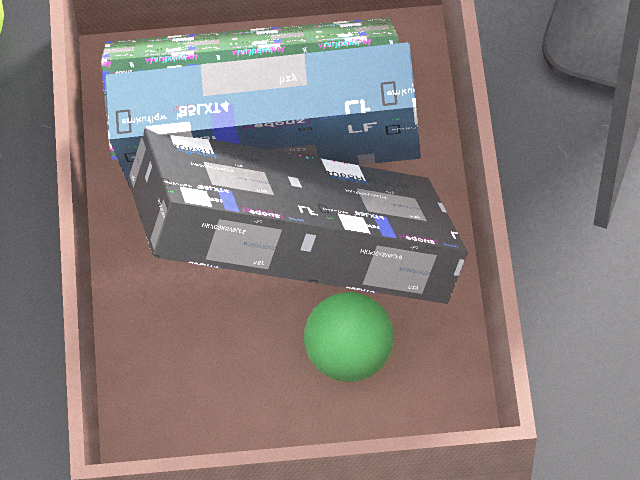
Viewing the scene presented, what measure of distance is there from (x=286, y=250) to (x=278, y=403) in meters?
0.147

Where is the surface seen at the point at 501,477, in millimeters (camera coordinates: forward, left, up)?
(1418, -104, -137)

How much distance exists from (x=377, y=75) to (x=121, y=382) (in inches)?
10.06

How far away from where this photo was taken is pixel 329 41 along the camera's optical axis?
60.10 inches

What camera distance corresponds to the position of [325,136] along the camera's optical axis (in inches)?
57.64

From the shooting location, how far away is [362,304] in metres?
1.488

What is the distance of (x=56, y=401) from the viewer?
1521 mm

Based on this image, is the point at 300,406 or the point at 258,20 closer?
the point at 300,406

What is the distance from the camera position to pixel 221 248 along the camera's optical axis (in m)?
1.391

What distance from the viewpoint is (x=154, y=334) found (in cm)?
153.9

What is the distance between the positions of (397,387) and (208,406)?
0.384 feet

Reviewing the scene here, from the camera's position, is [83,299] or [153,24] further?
[153,24]

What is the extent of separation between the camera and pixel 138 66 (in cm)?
152.5

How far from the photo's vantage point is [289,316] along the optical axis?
154.3 centimetres

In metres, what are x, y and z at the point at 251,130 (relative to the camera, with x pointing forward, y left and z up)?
(1.445, 0.040, 0.064)

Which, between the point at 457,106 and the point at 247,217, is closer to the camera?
the point at 247,217

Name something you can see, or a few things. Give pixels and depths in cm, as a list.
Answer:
- ball [348,337]: 147.7 cm

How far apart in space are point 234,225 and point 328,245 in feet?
0.191
